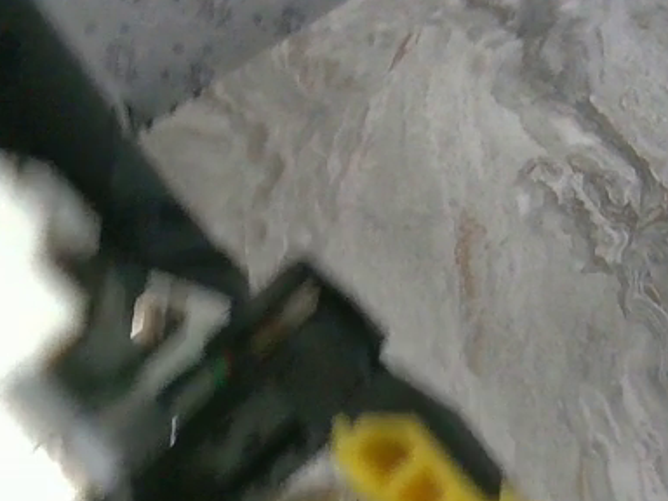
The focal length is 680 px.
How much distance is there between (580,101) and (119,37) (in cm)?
46.0

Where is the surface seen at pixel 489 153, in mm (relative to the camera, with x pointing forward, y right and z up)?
(484, 111, 68)

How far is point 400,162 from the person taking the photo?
0.515m

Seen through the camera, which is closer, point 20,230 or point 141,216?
point 20,230

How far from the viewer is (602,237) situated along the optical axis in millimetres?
409

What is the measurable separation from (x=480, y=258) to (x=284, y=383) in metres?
0.299

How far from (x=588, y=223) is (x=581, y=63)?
0.145 meters

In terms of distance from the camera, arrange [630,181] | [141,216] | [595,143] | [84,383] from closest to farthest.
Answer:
[84,383], [141,216], [630,181], [595,143]

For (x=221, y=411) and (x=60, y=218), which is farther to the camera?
(x=221, y=411)

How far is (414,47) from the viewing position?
58.6 centimetres

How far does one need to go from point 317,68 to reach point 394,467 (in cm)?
52.1

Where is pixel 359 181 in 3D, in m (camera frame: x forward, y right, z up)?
(0.521, 0.020, 0.052)

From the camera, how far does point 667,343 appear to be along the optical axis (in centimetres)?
35.6

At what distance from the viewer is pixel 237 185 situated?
0.579 meters

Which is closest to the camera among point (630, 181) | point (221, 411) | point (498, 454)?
point (221, 411)

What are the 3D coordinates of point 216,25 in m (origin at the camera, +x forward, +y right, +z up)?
(0.721, -0.122, 0.234)

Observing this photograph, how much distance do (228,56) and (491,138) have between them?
0.367m

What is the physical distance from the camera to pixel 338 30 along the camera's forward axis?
0.647 m

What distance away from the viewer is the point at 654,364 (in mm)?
353

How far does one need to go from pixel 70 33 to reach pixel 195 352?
0.605 meters

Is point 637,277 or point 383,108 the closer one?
point 637,277

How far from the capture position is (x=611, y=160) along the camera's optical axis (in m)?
0.438

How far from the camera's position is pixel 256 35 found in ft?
2.441
